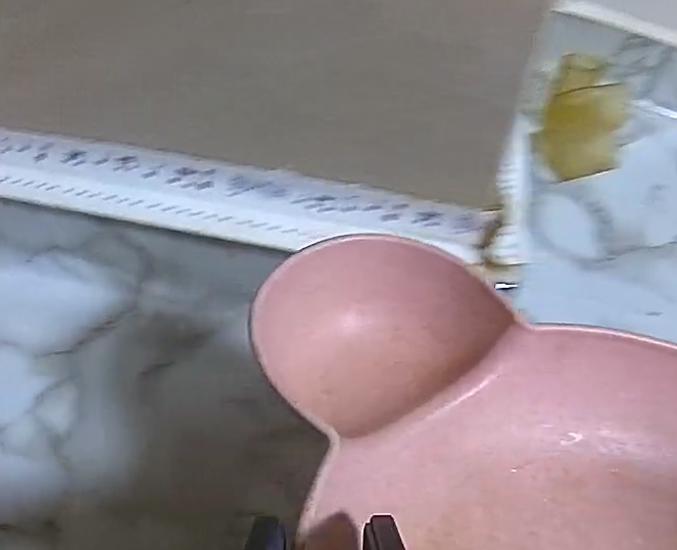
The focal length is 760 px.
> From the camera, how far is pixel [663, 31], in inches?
18.0 in.
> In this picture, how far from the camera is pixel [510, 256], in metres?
0.305 m.
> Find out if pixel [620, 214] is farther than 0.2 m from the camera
Yep.
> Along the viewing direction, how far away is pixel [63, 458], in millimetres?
286 mm.
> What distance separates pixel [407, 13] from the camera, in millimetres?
234 mm.
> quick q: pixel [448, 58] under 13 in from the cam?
Yep.
